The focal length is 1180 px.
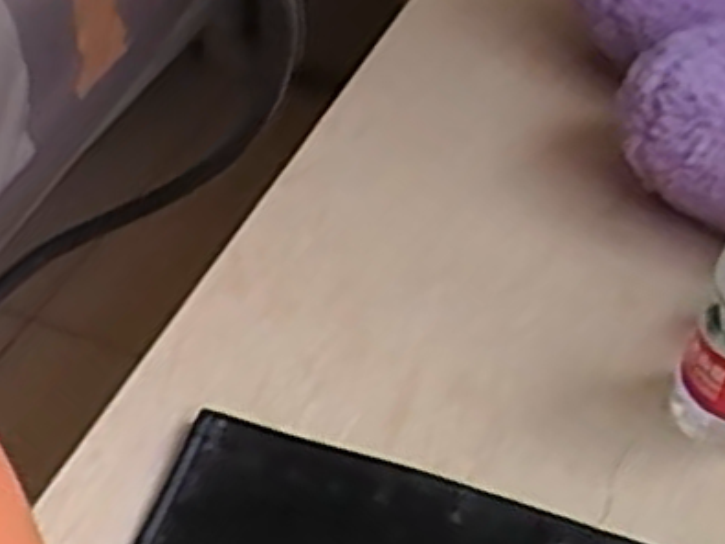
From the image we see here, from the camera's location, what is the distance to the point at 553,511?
0.566 metres

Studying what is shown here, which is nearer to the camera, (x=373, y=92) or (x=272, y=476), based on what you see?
(x=272, y=476)

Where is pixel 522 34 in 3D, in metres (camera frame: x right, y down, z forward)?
(0.122, -0.182, 0.901)

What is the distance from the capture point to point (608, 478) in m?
0.579

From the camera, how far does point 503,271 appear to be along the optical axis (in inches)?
28.29

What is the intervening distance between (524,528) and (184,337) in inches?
8.06

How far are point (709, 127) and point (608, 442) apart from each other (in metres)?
0.196

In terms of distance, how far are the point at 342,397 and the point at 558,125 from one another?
30.1 cm

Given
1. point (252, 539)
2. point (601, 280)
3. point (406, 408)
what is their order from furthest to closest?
point (601, 280)
point (406, 408)
point (252, 539)

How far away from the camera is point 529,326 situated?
67.4 cm

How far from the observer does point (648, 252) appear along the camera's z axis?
728 millimetres

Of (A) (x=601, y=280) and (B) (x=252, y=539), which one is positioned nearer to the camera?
(B) (x=252, y=539)

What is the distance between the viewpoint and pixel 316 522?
21.82 inches

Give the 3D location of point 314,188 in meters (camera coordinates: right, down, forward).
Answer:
(-0.030, -0.053, 0.754)

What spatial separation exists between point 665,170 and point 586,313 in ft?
0.323

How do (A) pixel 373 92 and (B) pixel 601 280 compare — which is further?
(A) pixel 373 92

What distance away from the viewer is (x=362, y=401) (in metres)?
0.617

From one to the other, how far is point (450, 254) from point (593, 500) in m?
0.211

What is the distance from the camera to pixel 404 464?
0.579 metres

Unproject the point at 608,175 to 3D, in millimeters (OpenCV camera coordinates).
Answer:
(162, -64, 774)

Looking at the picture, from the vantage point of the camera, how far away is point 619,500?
0.571 m

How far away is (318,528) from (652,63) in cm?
34.3

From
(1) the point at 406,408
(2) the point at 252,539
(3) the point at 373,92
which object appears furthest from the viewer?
(3) the point at 373,92
